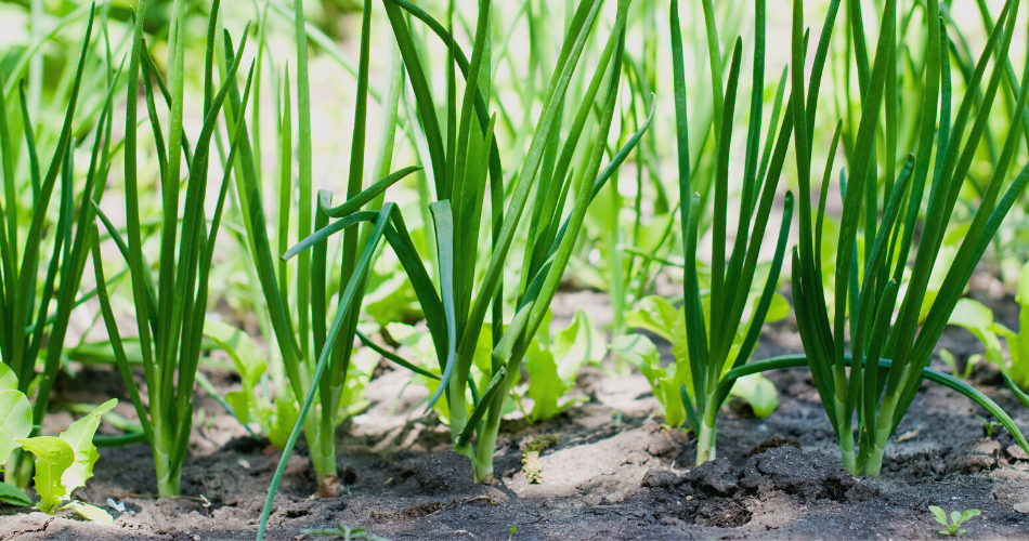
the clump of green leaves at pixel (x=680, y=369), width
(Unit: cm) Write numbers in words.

ten centimetres

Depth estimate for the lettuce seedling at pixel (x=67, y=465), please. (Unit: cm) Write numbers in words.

forty-six centimetres

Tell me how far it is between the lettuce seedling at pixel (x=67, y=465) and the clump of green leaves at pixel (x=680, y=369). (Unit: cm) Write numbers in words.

thirty-three centimetres

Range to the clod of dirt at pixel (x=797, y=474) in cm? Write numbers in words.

forty-six centimetres

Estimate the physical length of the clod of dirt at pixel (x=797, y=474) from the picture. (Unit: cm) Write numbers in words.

five centimetres

